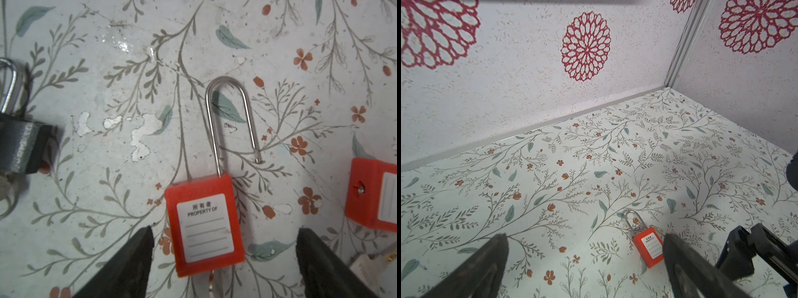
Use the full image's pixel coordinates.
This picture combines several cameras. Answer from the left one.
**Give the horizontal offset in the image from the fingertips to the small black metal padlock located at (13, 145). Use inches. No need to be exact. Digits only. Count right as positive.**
-5

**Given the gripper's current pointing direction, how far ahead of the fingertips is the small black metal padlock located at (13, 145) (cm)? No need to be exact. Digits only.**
3

